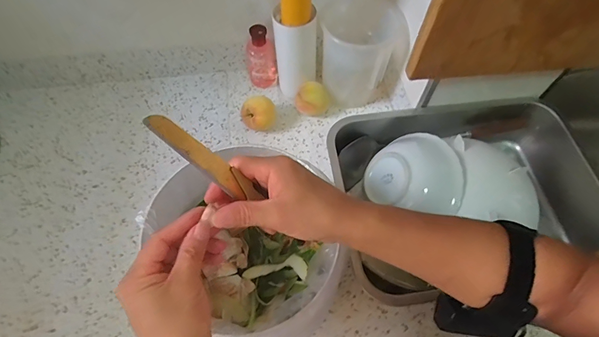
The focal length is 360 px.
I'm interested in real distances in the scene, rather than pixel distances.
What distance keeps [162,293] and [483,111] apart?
0.569m

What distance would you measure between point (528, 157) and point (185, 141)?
635mm

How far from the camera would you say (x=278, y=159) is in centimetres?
29.8

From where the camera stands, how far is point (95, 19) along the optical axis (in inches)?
24.99

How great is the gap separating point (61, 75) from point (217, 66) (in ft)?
0.999

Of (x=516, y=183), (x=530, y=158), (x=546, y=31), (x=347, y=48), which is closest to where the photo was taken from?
(x=546, y=31)

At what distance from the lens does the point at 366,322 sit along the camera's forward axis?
0.520 metres

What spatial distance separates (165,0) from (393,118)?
0.446m

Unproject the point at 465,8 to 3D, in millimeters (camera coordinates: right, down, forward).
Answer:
(179, -172, 386)

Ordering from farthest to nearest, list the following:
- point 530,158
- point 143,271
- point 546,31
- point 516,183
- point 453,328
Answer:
point 530,158
point 516,183
point 546,31
point 453,328
point 143,271

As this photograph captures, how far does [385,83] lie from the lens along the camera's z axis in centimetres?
72.8

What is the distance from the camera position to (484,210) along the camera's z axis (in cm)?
47.5

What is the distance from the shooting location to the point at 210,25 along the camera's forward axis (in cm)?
66.2

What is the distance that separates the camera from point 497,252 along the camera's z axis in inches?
11.35

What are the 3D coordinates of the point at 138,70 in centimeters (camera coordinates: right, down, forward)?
(-32.4, -19.6, 72.1)

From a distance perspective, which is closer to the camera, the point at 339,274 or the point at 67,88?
the point at 339,274

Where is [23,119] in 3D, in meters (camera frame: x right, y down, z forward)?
(-0.528, -0.094, 0.684)

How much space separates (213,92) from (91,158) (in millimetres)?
257

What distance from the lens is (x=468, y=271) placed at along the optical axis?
292 mm

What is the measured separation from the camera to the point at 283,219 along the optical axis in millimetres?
286

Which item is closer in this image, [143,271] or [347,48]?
[143,271]

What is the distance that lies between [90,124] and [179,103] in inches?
6.68

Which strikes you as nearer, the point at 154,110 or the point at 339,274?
the point at 339,274
